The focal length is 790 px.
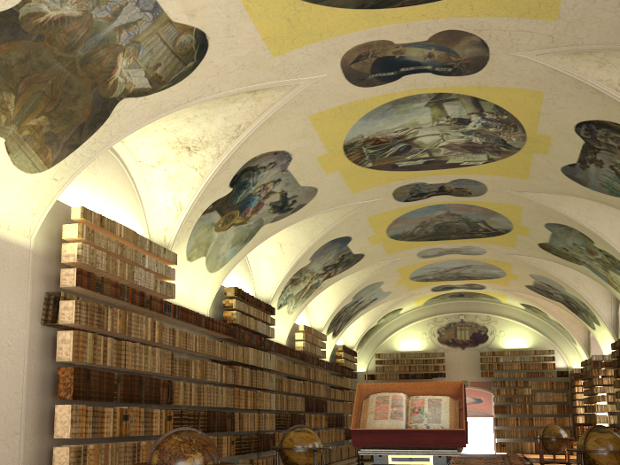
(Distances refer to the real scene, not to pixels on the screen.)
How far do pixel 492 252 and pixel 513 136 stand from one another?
12.0 m

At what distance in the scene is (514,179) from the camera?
19.5 metres

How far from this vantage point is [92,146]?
11.9m

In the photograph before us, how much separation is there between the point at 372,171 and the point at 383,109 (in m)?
3.53

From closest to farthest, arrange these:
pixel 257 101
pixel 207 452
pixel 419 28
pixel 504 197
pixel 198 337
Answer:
pixel 207 452, pixel 419 28, pixel 257 101, pixel 198 337, pixel 504 197

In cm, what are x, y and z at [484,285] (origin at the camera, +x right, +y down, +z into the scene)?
(768, 237, 3522)

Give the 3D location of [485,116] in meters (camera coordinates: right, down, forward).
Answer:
(3.44, -2.26, 15.85)

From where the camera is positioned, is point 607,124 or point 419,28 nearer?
point 419,28

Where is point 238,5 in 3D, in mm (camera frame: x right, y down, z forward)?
(-993, -3124, 11047)

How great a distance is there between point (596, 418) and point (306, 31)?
21003 mm

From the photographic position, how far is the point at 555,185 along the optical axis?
19019mm

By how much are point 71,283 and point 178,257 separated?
15.8ft

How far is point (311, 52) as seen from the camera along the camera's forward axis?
42.1 ft

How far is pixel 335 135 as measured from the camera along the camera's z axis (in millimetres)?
16263

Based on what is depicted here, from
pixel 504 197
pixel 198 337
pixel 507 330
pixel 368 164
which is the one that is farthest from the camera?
pixel 507 330

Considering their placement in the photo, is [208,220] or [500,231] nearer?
[208,220]

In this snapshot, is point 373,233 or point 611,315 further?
point 611,315

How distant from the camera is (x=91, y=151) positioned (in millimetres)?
11911

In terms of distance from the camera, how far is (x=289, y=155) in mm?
16433

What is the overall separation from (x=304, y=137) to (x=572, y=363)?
26615 millimetres

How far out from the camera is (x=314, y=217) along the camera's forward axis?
21512 millimetres

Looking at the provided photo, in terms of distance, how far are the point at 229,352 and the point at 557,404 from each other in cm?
2401

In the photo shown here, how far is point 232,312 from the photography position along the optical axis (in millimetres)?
19305
